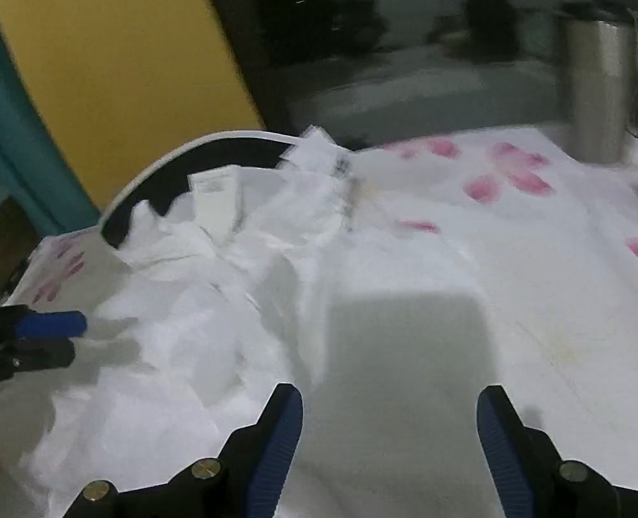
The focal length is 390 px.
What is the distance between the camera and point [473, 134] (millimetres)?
398mm
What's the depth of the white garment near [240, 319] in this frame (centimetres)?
27.7cm
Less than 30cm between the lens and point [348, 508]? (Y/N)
Y
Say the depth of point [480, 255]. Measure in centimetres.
24.6cm
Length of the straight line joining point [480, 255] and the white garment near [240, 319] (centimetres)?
17.3cm
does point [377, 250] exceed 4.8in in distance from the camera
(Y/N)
Y
